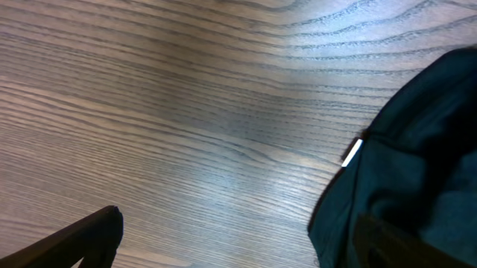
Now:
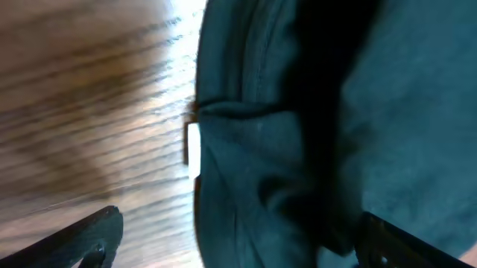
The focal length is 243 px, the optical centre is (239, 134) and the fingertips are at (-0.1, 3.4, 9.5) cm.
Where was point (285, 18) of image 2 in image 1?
[445, 114]
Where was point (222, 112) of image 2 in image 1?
[382, 141]
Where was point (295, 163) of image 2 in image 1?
[410, 188]
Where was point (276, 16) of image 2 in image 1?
[440, 111]
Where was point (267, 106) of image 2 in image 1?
[409, 149]
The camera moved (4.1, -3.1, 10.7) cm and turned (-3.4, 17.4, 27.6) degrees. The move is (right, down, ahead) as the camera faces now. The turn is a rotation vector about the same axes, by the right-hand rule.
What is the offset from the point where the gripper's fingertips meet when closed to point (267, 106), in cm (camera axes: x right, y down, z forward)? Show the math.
Match in image 1: (409, 149)
Lens distortion: too large to triangulate
Depth by eye ≈ 10.6 cm
Right of the camera = (x - centre x) * depth / focal length = (267 - 239) * 10.6 / 243 = 1.2 cm
Down from the camera = (y - centre y) * depth / focal length = (106 - 134) * 10.6 / 243 = -1.2 cm
From the fingertips = (right, down, depth) - fingertips = (1.2, -1.2, 10.6) - (-0.1, 3.4, 9.5) = (1.3, -4.6, 1.1) cm
Would the fingertips close on that exact spot? no
